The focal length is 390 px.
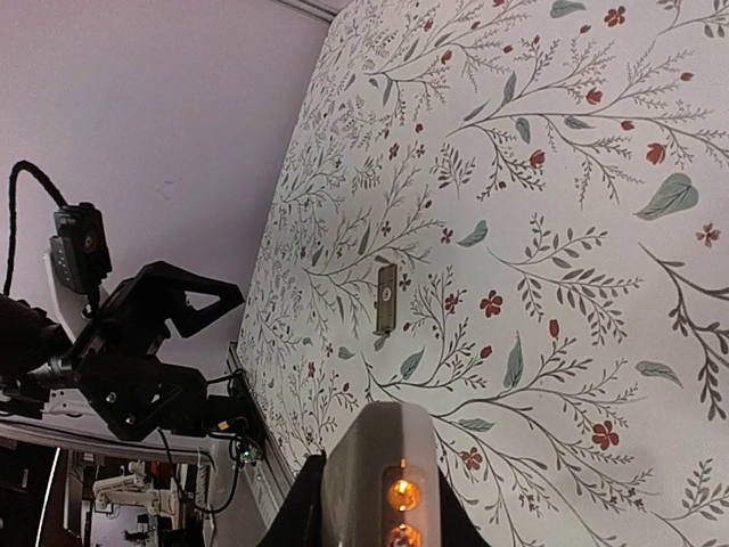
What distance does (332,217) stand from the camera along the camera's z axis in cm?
45.8

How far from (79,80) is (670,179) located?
83.4cm

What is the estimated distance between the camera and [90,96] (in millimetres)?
542

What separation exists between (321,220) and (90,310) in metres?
0.304

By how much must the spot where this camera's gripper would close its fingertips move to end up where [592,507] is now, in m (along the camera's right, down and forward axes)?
(0.107, 0.060, 0.047)

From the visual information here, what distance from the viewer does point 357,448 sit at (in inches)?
2.46

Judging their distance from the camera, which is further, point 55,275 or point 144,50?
point 144,50

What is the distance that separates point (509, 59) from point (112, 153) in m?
0.673

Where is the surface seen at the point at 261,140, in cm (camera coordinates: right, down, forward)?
(-20.7, -25.9, 72.0)

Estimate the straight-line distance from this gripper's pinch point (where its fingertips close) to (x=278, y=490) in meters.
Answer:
0.437

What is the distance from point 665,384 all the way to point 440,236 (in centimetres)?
18.6

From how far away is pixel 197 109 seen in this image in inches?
25.52

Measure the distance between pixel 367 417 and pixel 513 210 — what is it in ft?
0.636

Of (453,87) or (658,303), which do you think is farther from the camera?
(453,87)

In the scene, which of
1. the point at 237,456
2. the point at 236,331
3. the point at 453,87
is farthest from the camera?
the point at 236,331

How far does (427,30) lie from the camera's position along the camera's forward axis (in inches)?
13.90

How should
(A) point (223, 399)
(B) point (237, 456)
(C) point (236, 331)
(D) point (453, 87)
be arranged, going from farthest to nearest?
(C) point (236, 331) → (A) point (223, 399) → (B) point (237, 456) → (D) point (453, 87)

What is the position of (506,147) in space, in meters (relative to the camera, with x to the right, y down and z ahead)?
(0.093, -0.083, 0.239)

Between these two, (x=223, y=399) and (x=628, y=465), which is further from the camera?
(x=223, y=399)

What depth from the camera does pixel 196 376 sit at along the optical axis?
199 mm

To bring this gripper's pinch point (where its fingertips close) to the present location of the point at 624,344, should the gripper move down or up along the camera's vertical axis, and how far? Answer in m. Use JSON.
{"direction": "up", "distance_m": 0.019}

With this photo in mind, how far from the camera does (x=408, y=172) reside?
1.100ft

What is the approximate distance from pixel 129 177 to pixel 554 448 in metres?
0.746

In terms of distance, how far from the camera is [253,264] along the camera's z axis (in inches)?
30.18

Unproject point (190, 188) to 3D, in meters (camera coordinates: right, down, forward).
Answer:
(-0.334, -0.159, 0.678)

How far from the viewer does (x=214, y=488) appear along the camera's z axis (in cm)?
74.1

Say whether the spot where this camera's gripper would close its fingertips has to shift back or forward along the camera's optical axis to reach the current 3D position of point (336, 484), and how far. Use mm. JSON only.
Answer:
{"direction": "back", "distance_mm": 30}
